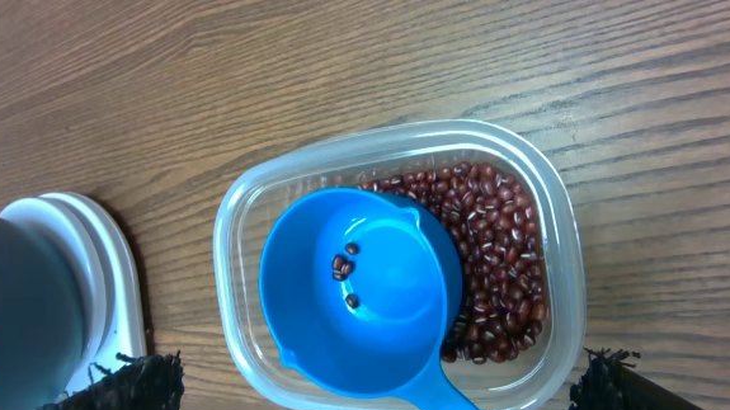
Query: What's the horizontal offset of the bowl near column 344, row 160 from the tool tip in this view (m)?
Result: 0.017 m left to line up with the bowl near column 344, row 160.
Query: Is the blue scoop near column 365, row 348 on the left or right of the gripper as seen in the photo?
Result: My answer: left.
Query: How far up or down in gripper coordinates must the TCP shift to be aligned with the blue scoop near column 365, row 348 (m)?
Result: For the arm to point straight at the blue scoop near column 365, row 348, its up/down shift in the gripper's frame is 0.064 m down.
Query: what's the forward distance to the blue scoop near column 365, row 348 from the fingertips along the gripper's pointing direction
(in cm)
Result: 8.3 cm along the approach axis.
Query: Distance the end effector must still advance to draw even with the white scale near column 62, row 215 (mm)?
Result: 201 mm ahead.
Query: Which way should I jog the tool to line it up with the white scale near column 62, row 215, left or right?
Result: Left, I think.
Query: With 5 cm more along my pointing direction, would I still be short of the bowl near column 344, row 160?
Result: Yes
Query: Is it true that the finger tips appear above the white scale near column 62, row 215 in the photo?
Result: No.
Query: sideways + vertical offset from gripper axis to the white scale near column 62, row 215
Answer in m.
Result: The alignment correction needed for the white scale near column 62, row 215 in the end effector's frame is 0.237 m left and 0.045 m down.
